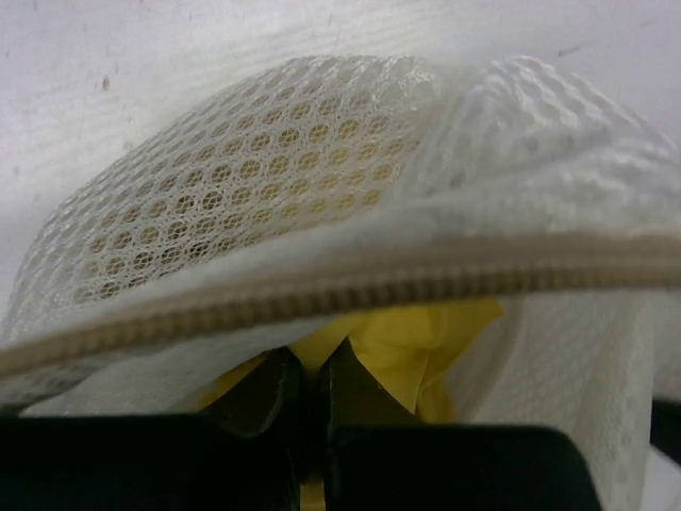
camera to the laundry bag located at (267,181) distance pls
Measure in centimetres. The depth is 12.6 cm.
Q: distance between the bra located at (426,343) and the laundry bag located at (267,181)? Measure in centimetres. Just about 7.4 cm.
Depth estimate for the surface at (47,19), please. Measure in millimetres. Roughly 116 mm.
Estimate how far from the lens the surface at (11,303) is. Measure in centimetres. 13.1 cm, roughly.
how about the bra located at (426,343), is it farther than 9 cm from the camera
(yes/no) Yes
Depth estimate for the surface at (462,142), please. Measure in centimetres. I'd say 13.8 cm.
